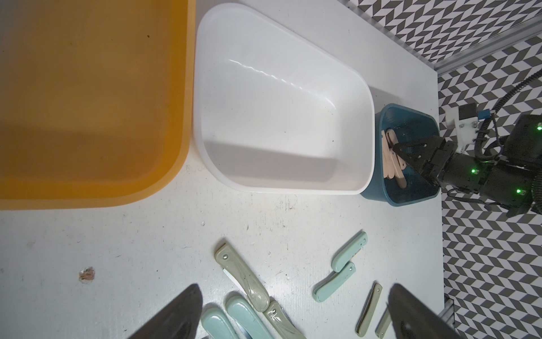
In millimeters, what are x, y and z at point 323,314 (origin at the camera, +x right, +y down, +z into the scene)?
(58, 207, 317)

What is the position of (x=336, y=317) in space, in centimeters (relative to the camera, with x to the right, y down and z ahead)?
(8.6, 22.3, 33.7)

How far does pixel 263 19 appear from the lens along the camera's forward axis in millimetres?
190

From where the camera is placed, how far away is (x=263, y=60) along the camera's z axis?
0.799ft

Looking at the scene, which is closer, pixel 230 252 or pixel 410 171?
pixel 230 252

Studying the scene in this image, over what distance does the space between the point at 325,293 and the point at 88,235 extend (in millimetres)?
304

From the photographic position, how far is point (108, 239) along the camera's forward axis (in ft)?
0.569

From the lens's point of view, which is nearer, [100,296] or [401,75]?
[100,296]

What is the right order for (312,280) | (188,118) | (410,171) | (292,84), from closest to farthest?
1. (188,118)
2. (292,84)
3. (312,280)
4. (410,171)

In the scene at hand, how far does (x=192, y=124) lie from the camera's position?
0.518 ft

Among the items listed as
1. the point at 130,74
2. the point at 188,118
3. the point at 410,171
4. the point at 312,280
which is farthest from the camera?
the point at 410,171

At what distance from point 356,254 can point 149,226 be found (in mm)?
341

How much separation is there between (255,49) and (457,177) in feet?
1.257

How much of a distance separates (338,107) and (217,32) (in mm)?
207

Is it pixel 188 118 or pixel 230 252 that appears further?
pixel 230 252

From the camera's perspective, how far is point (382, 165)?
301 mm

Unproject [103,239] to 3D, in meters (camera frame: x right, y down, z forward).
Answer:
(-0.167, 0.048, 0.171)

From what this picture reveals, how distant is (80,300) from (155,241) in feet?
0.213

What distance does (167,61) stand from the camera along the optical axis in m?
0.196

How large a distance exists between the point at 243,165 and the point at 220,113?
0.064 m

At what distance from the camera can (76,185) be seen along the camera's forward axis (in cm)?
15.8

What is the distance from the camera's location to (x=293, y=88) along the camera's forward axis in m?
0.285

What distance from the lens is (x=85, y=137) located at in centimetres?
16.5
